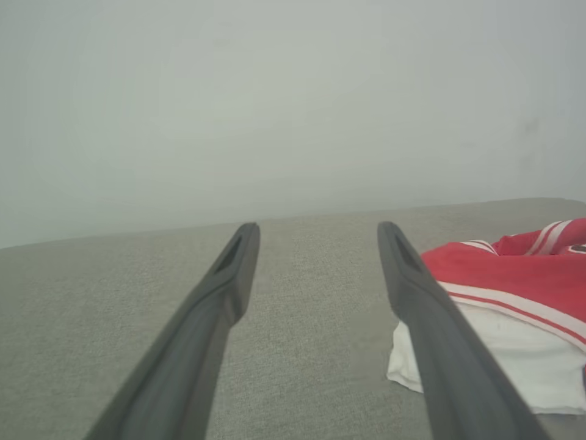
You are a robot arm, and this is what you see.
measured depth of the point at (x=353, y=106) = 59 cm.
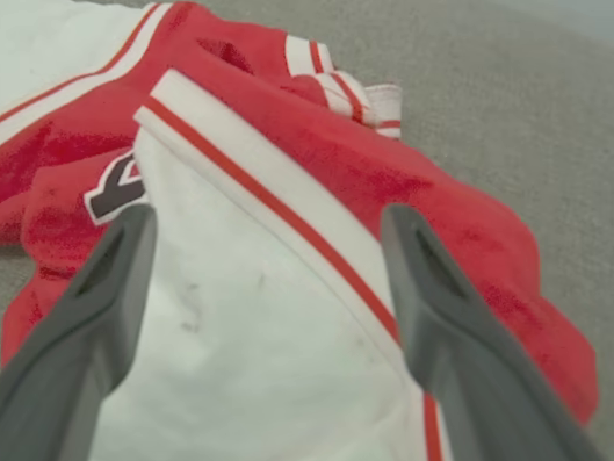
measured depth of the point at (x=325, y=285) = 15 cm.
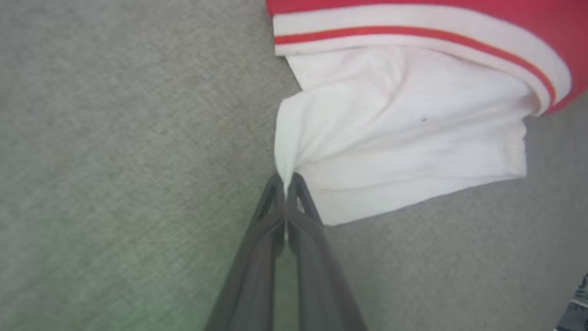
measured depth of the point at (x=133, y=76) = 10 cm.
